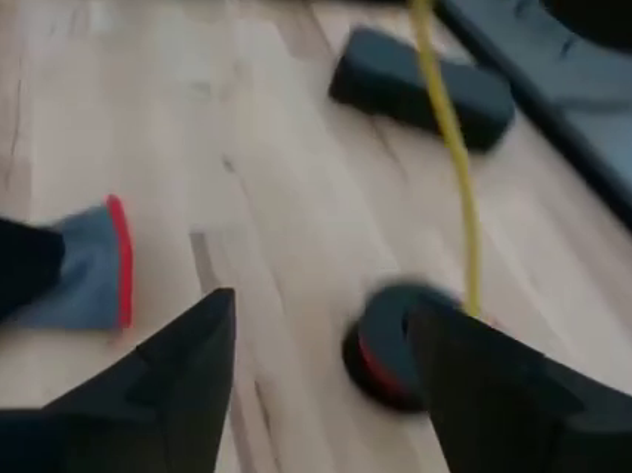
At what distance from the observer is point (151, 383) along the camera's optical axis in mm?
62

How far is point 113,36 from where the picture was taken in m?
0.394

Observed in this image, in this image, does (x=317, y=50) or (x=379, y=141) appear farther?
(x=317, y=50)

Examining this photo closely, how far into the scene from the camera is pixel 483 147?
42.2 centimetres

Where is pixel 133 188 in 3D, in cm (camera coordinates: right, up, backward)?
(-11.7, 3.1, -29.8)

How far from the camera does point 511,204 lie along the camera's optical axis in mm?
396

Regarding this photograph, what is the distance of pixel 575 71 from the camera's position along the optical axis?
99.71 inches

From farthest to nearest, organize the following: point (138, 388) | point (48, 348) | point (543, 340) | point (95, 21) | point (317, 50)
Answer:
point (317, 50), point (95, 21), point (543, 340), point (48, 348), point (138, 388)

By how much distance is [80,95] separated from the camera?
338 millimetres

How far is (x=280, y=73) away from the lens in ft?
1.401

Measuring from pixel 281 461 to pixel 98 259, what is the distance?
0.438 ft

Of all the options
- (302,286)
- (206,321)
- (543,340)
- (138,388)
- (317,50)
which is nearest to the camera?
(138,388)

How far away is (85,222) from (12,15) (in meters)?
0.252

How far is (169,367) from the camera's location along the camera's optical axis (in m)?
0.067

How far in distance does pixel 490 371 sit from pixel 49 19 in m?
0.449

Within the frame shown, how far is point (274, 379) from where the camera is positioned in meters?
0.246

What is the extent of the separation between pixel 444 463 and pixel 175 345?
0.213 metres

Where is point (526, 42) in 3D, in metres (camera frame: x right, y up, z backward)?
(1.120, 1.045, -2.623)

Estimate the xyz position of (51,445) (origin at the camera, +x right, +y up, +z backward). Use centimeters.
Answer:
(-1.9, -1.5, -3.4)

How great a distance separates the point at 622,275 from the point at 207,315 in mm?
383

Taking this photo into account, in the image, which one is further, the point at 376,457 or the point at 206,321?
the point at 376,457

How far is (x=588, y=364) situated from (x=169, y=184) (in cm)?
29.1

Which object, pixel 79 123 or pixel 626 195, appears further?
pixel 626 195
